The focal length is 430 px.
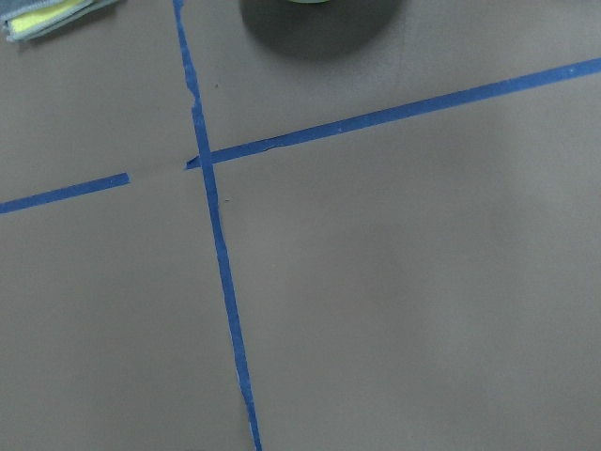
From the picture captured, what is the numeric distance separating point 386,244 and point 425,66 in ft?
0.46

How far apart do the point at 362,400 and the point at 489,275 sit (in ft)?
0.45

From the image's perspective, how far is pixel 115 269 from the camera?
1.243 feet

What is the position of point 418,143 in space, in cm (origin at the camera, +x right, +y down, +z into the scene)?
(8.9, -6.2, 33.2)

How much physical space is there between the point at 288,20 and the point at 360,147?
120 millimetres

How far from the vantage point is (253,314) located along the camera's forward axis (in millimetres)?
356

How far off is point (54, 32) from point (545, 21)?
1.338ft

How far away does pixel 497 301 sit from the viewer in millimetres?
321

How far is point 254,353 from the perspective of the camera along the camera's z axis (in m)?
0.36

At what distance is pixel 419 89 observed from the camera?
33.2cm

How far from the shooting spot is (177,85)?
14.48 inches

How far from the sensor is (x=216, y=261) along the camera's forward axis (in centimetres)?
36.2

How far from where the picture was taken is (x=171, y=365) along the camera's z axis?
1.212ft

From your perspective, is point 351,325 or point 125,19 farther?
point 125,19

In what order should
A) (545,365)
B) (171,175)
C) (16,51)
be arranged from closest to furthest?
(545,365), (171,175), (16,51)

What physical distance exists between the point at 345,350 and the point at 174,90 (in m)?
0.26

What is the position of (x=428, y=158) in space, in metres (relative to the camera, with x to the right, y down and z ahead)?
(0.097, -0.050, 0.330)

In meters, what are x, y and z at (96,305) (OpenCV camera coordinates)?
(-0.181, 0.072, 0.382)

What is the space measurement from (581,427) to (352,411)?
16.4 centimetres

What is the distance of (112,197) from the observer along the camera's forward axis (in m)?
0.38

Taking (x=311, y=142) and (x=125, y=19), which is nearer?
(x=311, y=142)

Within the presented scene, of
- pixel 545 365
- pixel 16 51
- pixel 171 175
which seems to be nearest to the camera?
pixel 545 365

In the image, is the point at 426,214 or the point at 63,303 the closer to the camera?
the point at 426,214
